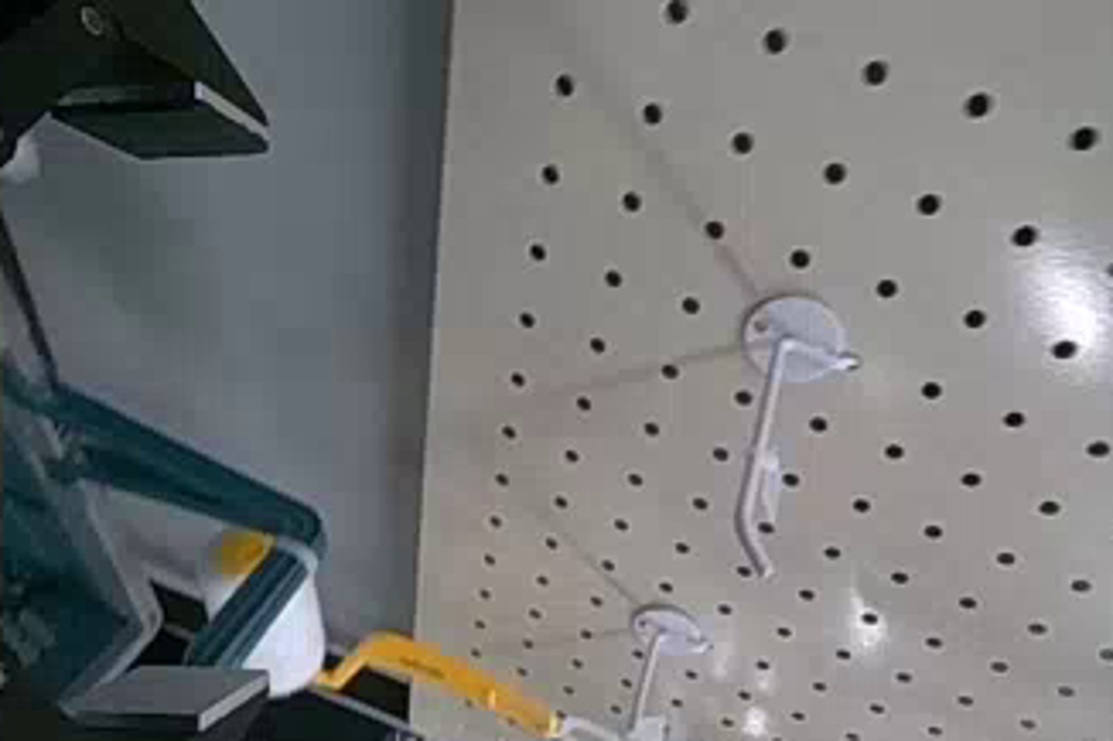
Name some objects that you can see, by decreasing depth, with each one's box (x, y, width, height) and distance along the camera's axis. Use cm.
yellow handled tool: [314, 632, 249, 106], 32.8 cm
white pegboard hook: [734, 297, 126, 280], 25.1 cm

